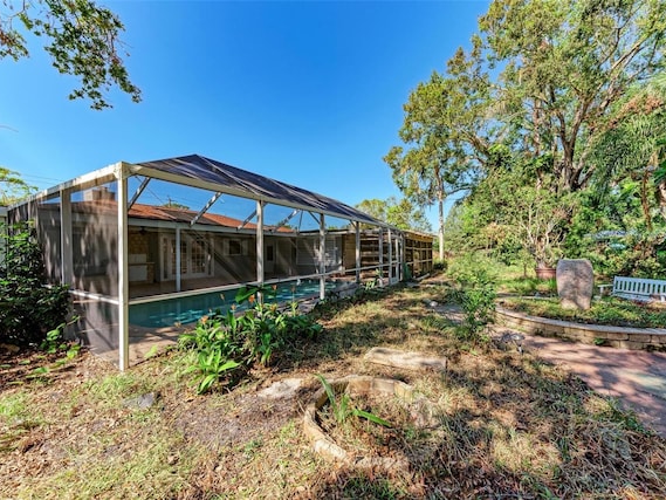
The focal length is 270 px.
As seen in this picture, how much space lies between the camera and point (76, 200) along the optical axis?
13.0 feet

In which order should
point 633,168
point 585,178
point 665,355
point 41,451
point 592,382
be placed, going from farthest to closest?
point 585,178, point 633,168, point 665,355, point 592,382, point 41,451

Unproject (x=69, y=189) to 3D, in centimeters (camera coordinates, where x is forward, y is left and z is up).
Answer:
(395, 382, 88)

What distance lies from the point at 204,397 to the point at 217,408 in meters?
0.26

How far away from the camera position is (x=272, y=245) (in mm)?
14149

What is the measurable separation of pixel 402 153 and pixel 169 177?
15768mm

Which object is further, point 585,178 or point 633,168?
point 585,178

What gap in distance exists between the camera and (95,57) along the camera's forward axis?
5528mm

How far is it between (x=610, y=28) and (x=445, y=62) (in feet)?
19.2

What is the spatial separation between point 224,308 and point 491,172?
11580mm

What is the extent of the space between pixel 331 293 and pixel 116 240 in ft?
15.6

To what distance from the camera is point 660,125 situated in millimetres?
6334

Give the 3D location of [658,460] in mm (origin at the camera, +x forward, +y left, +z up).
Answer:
(1793, -2233, -1445)

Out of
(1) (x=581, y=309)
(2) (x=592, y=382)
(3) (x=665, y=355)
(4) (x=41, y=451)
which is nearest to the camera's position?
(4) (x=41, y=451)

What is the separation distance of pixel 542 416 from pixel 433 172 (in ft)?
53.9

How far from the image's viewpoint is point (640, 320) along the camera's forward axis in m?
4.48

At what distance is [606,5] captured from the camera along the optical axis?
26.6 feet

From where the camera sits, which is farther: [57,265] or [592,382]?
[57,265]

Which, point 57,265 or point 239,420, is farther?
point 57,265

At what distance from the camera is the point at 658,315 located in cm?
467

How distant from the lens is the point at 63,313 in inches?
166

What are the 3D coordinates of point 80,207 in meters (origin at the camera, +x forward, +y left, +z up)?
(3.92, 3.65, 0.61)

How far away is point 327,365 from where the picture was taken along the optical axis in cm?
319
